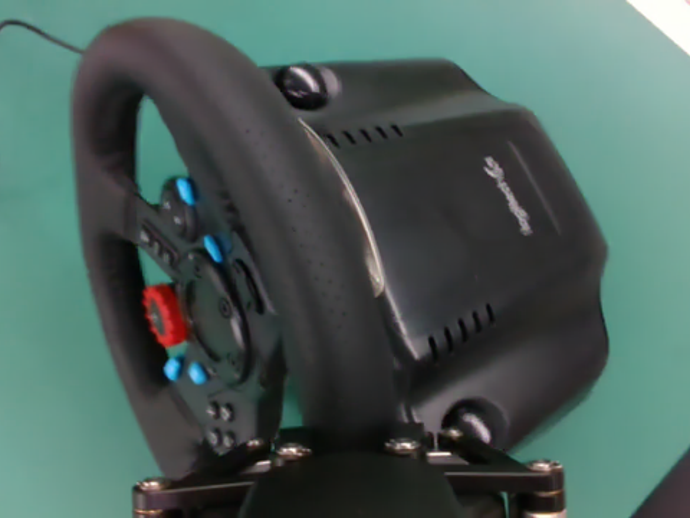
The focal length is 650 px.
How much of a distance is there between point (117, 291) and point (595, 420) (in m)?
0.318

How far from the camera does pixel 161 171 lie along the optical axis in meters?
0.503

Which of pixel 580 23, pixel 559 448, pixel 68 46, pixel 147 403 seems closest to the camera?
pixel 147 403

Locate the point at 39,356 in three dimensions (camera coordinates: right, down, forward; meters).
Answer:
(-0.233, 0.074, 0.499)

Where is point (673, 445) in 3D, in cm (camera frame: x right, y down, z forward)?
(21.8, 12.3, 42.8)

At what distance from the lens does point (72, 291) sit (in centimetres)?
50.2

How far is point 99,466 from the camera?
1.575ft

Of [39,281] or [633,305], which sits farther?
[39,281]

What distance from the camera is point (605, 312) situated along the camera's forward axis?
1.460ft

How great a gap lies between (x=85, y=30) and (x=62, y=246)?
0.176 metres

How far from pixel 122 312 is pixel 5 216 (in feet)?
0.748

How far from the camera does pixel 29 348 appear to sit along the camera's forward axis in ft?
1.644

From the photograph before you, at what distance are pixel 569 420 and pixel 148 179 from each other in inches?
13.97

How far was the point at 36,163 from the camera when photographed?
1.711 ft

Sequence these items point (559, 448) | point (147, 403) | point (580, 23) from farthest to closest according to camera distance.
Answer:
point (580, 23) → point (559, 448) → point (147, 403)

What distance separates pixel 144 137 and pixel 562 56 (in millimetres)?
321

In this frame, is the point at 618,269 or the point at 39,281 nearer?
the point at 618,269

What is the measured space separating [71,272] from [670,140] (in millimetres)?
451

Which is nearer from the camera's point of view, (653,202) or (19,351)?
(653,202)

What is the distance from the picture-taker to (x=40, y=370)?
0.497 m

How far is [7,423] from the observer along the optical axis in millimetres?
496

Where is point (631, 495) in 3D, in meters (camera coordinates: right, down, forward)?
(0.190, 0.157, 0.427)

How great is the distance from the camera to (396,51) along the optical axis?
19.34 inches
